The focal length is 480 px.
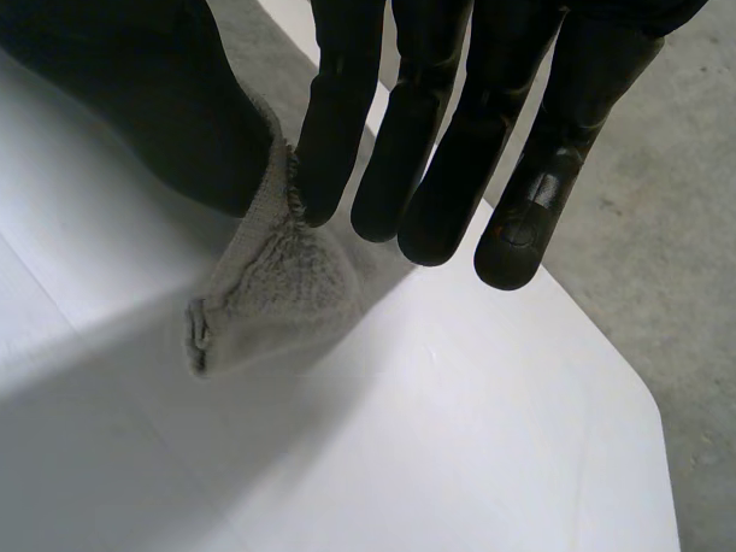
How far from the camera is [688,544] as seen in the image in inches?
26.08

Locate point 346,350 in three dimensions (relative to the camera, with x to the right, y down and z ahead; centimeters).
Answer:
(-1.2, 4.1, 26.0)

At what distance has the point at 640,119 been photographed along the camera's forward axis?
53.6cm

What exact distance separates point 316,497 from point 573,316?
1.543 feet

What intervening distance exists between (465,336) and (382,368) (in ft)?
0.36

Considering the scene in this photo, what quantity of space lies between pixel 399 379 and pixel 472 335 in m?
0.11

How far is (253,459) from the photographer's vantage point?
18.8cm

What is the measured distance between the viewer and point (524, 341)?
42.8cm

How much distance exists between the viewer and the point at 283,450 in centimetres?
19.9

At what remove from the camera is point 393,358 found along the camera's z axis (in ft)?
0.93

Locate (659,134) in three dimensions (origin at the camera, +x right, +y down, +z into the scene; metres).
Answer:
(0.327, -0.159, 0.532)

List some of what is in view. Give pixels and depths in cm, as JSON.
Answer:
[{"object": "grey floor", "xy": [690, 233], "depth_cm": 54.8}]

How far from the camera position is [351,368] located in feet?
0.84

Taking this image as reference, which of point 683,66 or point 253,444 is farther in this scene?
point 683,66

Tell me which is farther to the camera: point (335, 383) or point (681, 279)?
point (681, 279)

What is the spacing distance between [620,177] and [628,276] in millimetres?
123

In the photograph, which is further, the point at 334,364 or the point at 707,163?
the point at 707,163

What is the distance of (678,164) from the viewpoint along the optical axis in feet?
1.75
